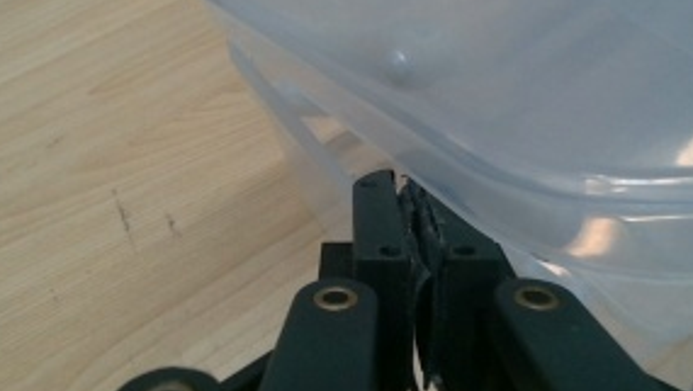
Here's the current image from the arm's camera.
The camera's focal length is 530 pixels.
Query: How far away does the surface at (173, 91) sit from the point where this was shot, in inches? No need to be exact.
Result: About 12 inches.
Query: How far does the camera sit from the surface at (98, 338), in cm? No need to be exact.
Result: About 24 centimeters.
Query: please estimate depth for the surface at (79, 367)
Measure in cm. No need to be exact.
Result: About 23 centimeters.
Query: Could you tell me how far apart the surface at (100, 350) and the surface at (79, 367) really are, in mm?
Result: About 11 millimeters.
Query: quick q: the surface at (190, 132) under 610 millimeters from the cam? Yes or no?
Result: Yes.
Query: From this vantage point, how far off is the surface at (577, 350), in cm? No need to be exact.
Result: About 6 centimeters.
